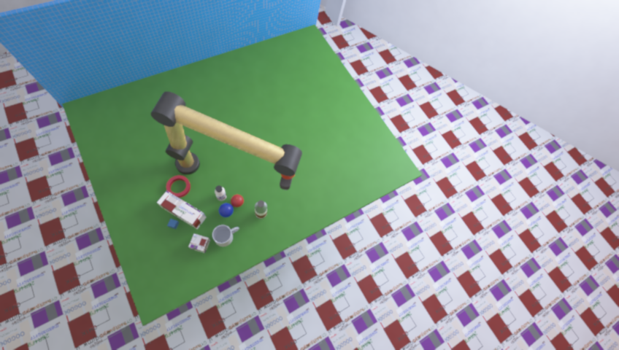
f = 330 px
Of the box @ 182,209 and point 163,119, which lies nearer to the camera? point 163,119
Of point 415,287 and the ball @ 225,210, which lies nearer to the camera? ball @ 225,210
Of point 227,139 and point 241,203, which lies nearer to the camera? point 227,139
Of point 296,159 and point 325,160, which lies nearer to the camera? point 296,159
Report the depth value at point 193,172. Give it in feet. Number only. 5.3
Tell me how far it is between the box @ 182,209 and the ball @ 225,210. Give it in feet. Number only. 0.6
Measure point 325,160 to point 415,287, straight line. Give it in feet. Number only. 4.4
